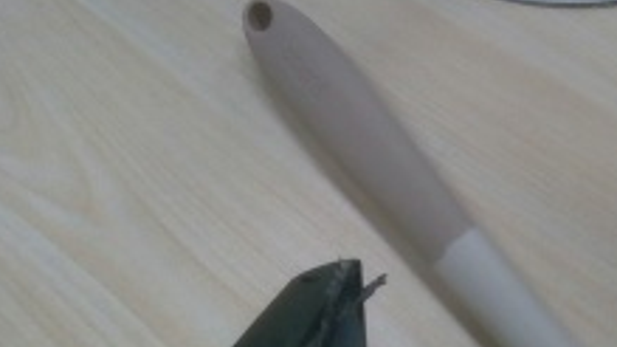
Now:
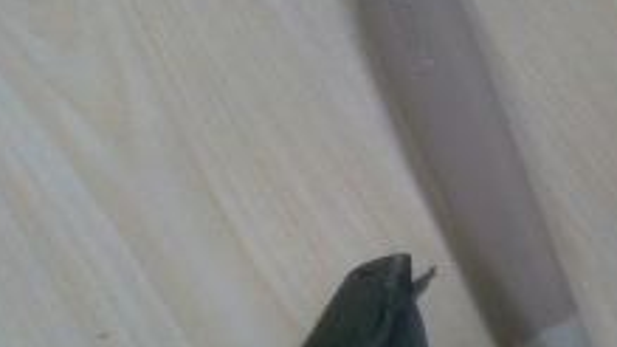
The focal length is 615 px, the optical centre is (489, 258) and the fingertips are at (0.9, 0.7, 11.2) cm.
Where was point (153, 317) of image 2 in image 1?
[128, 329]
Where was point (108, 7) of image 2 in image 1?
[64, 123]
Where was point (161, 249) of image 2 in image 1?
[130, 279]
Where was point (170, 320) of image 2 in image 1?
[144, 328]
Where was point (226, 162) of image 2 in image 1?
[177, 207]
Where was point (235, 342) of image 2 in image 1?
[200, 331]
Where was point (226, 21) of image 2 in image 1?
[161, 112]
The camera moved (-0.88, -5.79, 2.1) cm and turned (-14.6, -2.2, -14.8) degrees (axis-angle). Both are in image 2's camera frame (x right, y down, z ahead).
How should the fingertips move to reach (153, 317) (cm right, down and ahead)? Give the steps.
In image 1: (128, 329)
Lens distortion: small
Without the rotation = (128, 329) rotated by (14.6, 2.2, 14.8) degrees = (166, 81)
Disparity in y = 81 - 317 = -236 px
Pixels from centre = 81 - 258 = -177 px
Depth = (focal length * move down - pixels from centre * move ahead) / disparity = (615 * (-5.79) - (-177) * 2.1) / (-236) = (-3560.85 - (-371.7)) / (-236) = -3189.15 / (-236) = 13.5 cm
Right of the camera = (x - centre x) * depth / focal length = (153 - 489) * 13.5 / 615 = -7.4 cm
Down from the camera = (y - centre y) * depth / focal length = (317 - 258) * 13.5 / 615 = 1.3 cm
Offset = (right, down, depth) - fingertips = (-7.4, 1.3, 13.5) - (0.9, 0.7, 11.2) = (-8.3, 0.6, 2.3) cm
Is that point where the fingertips would close? no
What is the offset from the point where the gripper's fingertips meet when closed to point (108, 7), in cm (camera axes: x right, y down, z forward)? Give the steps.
In image 1: (64, 123)
Lens distortion: small
Without the rotation = (64, 123) rotated by (14.6, 2.2, 14.8) degrees = (124, -164)
Disparity in y = -164 - 7 = -171 px
Pixels from centre = -164 - 258 = -422 px
Depth = (focal length * move down - pixels from centre * move ahead) / disparity = (615 * (-5.79) - (-422) * 2.1) / (-171) = (-3560.85 - (-886.2)) / (-171) = -2674.65 / (-171) = 15.6 cm
Right of the camera ~ -9.8 cm
Down from the camera ~ -6.5 cm
Offset = (right, down, depth) - fingertips = (-9.8, -6.5, 15.6) - (0.9, 0.7, 11.2) = (-10.7, -7.2, 4.4) cm
Is that point where the fingertips would close? no
